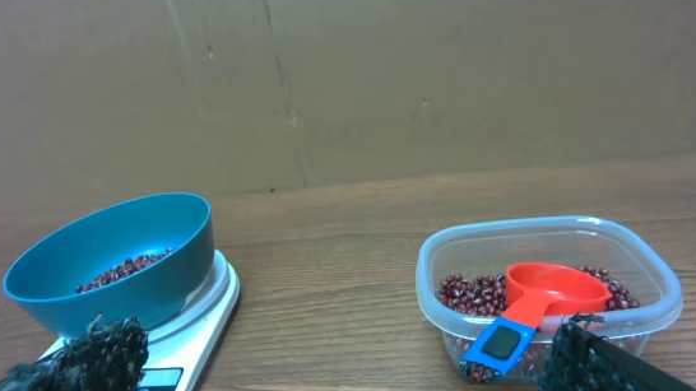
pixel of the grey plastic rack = no grey plastic rack in this image
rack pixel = not in the image
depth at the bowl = 43 centimetres
